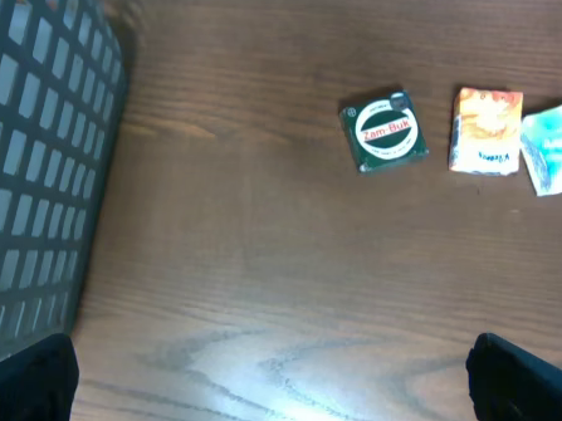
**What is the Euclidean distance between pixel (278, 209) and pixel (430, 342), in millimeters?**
The distance is about 186 mm.

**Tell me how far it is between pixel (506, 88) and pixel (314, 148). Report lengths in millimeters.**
Approximately 195 mm.

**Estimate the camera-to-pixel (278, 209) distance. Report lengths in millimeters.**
I'd estimate 395 mm.

